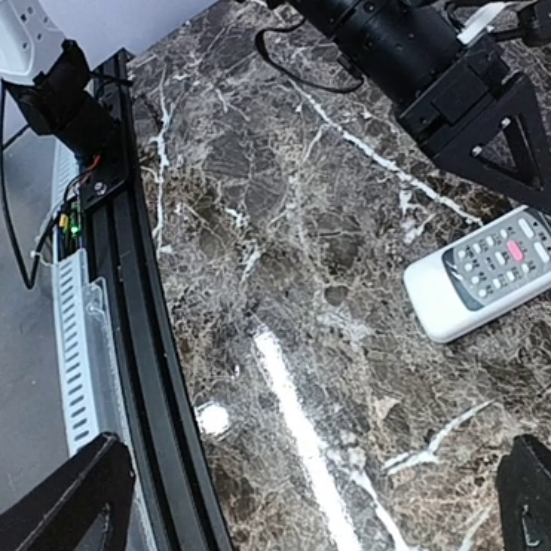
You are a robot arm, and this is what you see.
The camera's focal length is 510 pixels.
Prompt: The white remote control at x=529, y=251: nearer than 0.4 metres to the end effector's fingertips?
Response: Yes

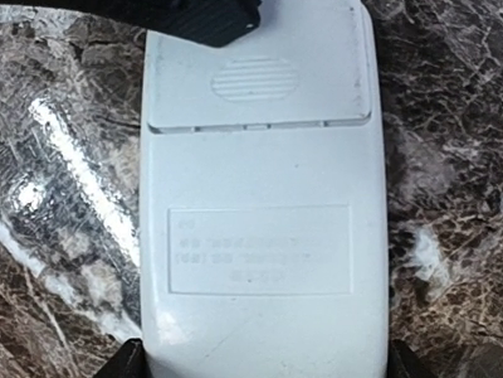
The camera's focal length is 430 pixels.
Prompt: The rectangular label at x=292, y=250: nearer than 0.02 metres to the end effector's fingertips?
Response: No

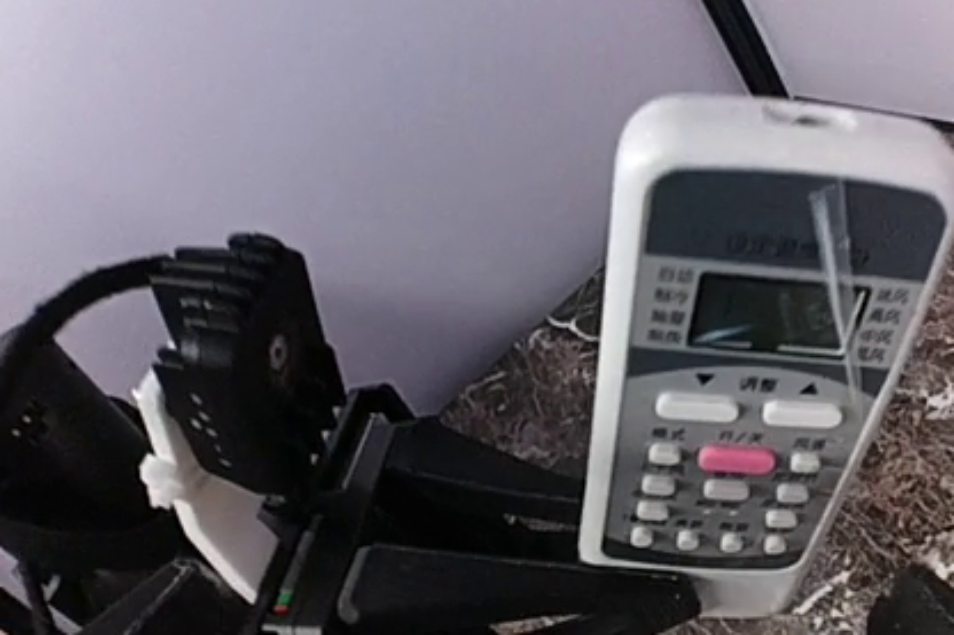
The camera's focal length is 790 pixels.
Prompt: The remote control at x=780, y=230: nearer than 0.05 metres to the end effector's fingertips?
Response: No

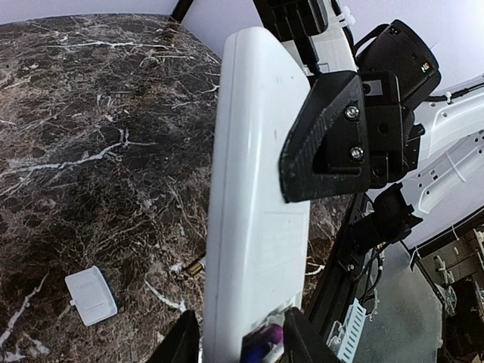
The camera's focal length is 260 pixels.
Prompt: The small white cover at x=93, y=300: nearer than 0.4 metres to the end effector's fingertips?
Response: Yes

